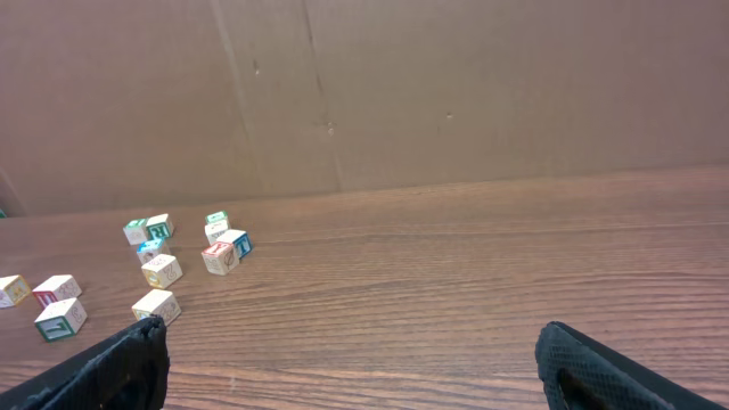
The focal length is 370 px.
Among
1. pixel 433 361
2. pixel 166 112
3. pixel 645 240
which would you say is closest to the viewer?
pixel 433 361

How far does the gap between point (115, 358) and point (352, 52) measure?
54.2cm

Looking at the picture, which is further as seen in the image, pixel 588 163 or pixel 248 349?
pixel 588 163

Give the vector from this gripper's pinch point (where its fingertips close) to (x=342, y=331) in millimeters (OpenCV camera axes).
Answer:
(-18, 86, 253)

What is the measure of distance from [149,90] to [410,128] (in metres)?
0.459

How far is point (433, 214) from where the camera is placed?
52.7 centimetres

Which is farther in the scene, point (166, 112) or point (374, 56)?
point (166, 112)

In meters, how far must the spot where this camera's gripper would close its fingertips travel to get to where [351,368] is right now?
0.237

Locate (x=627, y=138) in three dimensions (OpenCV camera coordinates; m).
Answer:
(0.394, -0.097, 0.543)

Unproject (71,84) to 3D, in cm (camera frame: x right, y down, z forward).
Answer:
(-53.6, -22.0, 67.6)

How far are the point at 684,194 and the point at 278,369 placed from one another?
538mm

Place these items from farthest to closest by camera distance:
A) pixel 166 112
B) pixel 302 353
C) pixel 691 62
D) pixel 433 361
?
pixel 166 112 > pixel 691 62 > pixel 302 353 > pixel 433 361

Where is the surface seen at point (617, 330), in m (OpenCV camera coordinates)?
(0.210, 0.104, 0.299)

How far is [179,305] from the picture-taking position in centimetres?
42.6

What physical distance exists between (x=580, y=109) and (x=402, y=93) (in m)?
0.260

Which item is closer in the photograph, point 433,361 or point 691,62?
point 433,361

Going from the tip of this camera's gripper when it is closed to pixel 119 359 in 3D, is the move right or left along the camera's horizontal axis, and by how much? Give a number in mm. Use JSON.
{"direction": "left", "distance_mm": 48}

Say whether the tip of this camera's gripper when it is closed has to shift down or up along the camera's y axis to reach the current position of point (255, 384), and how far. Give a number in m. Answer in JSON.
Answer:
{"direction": "down", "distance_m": 0.117}

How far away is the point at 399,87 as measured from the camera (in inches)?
22.08

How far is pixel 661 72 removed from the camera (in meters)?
0.497

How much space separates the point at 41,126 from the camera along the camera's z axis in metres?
0.738

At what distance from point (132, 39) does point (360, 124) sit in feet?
1.329

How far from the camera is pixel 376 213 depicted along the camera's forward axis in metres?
0.558

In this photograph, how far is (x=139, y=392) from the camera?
8.0 centimetres

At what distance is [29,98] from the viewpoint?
2.335 feet

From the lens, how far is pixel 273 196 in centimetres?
69.0

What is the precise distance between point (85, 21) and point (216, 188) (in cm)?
34.6
